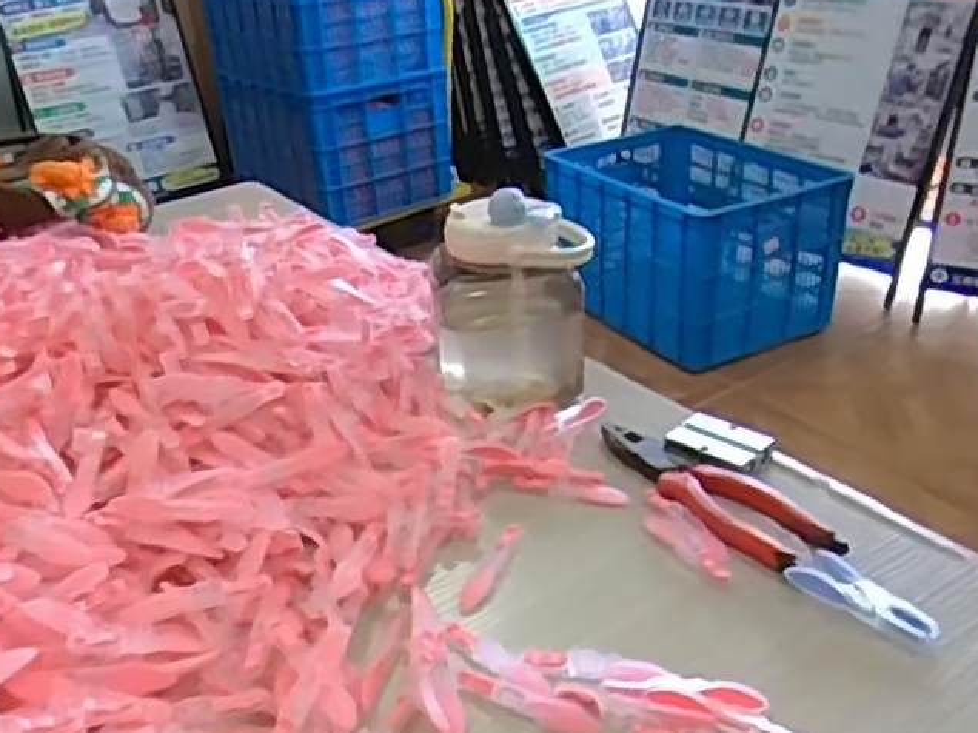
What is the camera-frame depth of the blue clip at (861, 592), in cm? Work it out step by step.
Opposite edges: (795, 561), (940, 635)
Physical span across the line of sight ≈ 8.8 cm
Span in pixels = √((940 - 795)² + (635 - 561)²) = 163 px
Focal length ≈ 970 px
Distance = focal length · physical span / span in pixels = 970 · 8.8 / 163 = 52.4 cm
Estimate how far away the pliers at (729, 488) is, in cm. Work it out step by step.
Opposite edges: (602, 425), (842, 555)
Physical span across the line of sight ≈ 18.1 cm
Span in pixels = √((842 - 602)² + (555 - 425)²) = 273 px
Distance = focal length · physical span / span in pixels = 970 · 18.1 / 273 = 64.3 cm
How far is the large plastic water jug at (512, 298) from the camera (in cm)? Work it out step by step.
Opposite edges: (512, 188), (512, 409)
Physical span across the line of sight ≈ 17.0 cm
Span in pixels = 409 - 188 = 221 px
Distance = focal length · physical span / span in pixels = 970 · 17.0 / 221 = 74.6 cm
